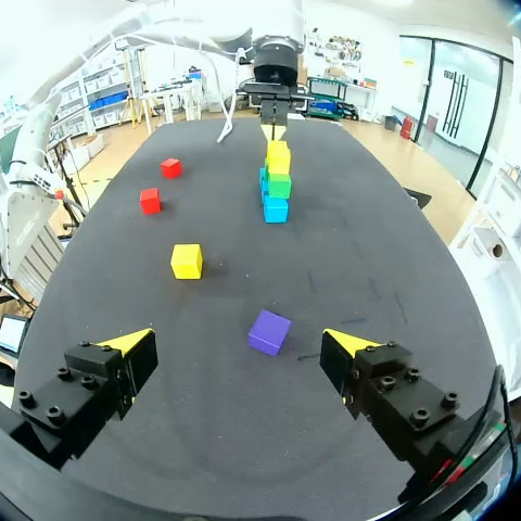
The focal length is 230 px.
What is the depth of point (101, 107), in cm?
291.6
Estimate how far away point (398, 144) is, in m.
2.736
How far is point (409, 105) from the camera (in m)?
2.934
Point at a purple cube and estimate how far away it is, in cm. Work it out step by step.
Position in the image: (269, 332)
Edge pixels: (253, 324), (284, 340)
Span in pixels = √((284 − 253)² + (340 − 324)²) = 35 px
True span ≈ 3.1 cm
Depth = focal length × true span ÷ span in pixels = 230 × 3.1 ÷ 35 = 20.4 cm
